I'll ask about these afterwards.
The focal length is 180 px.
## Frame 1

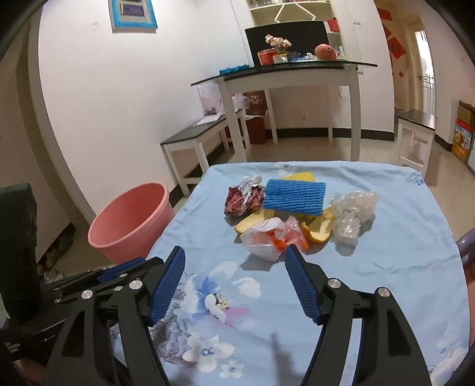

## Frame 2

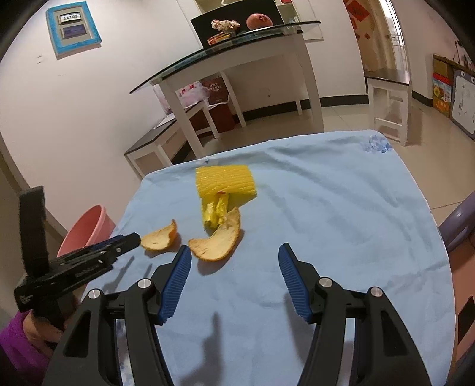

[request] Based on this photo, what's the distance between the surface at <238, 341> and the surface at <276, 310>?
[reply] Close to 42 mm.
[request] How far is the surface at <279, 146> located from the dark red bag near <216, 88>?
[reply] They're about 1618 mm apart.
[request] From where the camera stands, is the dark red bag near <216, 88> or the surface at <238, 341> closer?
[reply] The surface at <238, 341> sits closer.
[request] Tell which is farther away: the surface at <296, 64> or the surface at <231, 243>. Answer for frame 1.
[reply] The surface at <296, 64> sits farther back.
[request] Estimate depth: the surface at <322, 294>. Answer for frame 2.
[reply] 67 mm.
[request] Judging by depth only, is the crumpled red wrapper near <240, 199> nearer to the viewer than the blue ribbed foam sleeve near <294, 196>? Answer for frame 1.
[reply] no
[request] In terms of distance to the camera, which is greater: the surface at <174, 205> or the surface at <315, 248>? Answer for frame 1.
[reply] The surface at <174, 205> is further away.
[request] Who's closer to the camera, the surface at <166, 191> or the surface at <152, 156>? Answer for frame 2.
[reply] The surface at <166, 191>, by the look of it.
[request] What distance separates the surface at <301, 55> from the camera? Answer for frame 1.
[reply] I'd say 1070 mm.
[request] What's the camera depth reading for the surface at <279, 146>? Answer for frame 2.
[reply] Depth: 278 mm.
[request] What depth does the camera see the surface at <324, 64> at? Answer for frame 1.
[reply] I'd say 493 mm.
